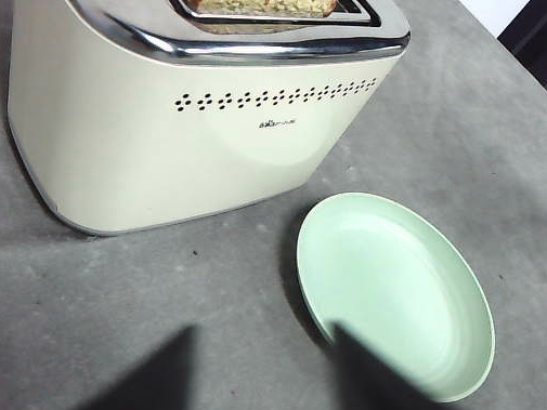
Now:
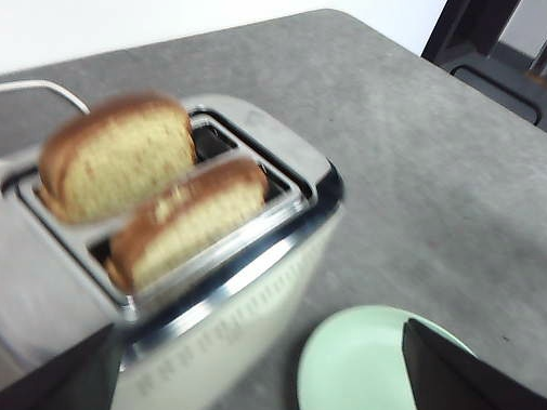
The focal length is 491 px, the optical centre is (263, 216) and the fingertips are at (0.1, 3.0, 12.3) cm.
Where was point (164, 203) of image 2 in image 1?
out of view
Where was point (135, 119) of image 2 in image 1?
out of view
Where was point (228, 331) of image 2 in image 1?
[266, 106]
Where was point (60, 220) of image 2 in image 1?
out of view
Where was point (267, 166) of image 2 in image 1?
out of view
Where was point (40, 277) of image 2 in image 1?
out of view
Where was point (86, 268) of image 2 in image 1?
out of view
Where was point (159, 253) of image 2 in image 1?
out of view
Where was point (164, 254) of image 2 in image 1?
out of view
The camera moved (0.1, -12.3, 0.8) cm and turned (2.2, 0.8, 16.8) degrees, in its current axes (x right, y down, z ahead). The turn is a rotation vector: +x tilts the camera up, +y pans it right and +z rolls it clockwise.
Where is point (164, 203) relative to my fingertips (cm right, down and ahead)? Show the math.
In image 1: out of view, so can't triangulate
Depth ≈ 24.8 cm
Right of the camera = (x − centre x) × depth / focal length = (164 − 263) × 24.8 / 491 = -5.0 cm
Down from the camera = (y − centre y) × depth / focal length = (203 − 216) × 24.8 / 491 = -0.7 cm
From the fingertips = (right, down, depth) − fingertips = (-5.0, -0.7, 24.8) − (0.1, 3.0, 12.3) = (-5.1, -3.7, 12.5) cm
Would closing now pinch that exact spot? no
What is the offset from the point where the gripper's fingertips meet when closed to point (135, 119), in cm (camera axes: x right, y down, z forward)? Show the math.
In image 1: out of view, so can't triangulate
Depth ≈ 28.9 cm
Right of the camera = (x − centre x) × depth / focal length = (135 − 263) × 28.9 / 491 = -7.5 cm
Down from the camera = (y − centre y) × depth / focal length = (119 − 216) × 28.9 / 491 = -5.7 cm
From the fingertips = (right, down, depth) − fingertips = (-7.5, -5.7, 28.9) − (0.1, 3.0, 12.3) = (-7.6, -8.7, 16.6) cm
Would closing now pinch that exact spot? no
